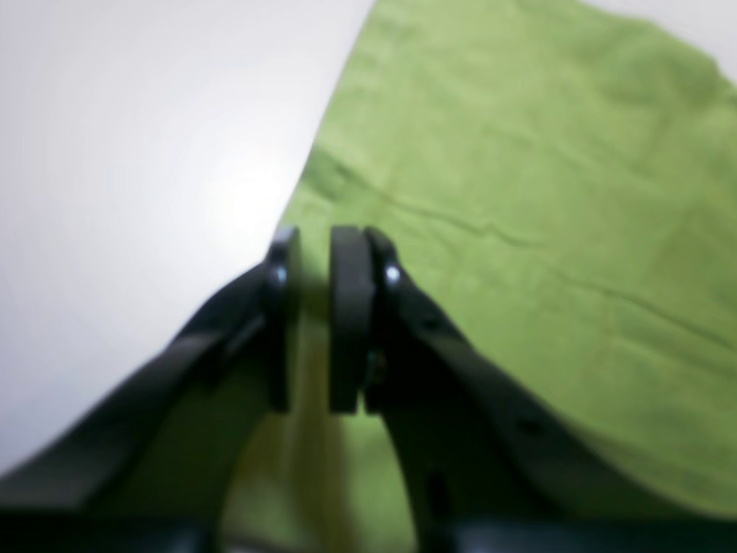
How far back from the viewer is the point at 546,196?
0.679ft

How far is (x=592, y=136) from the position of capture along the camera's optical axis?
0.743 feet

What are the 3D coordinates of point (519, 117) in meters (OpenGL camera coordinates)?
(0.071, 0.076, -0.220)

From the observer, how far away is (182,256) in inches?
6.12

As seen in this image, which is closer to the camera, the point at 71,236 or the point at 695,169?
the point at 71,236

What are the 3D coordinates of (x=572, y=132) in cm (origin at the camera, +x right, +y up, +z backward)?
(9.7, 6.9, -22.4)

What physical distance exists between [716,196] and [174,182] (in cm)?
25.3

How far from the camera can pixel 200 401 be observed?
2.77 inches

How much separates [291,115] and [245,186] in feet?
0.132

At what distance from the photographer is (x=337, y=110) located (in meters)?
0.194

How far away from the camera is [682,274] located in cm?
21.0

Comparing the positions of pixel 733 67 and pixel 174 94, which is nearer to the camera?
pixel 174 94

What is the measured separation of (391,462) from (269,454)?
0.139 feet

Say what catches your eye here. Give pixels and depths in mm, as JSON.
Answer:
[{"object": "T-shirt", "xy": [563, 189], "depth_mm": 211}]

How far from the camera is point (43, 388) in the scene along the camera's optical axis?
131 mm

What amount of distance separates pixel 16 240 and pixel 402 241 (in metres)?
0.143

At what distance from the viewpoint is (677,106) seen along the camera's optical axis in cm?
24.7
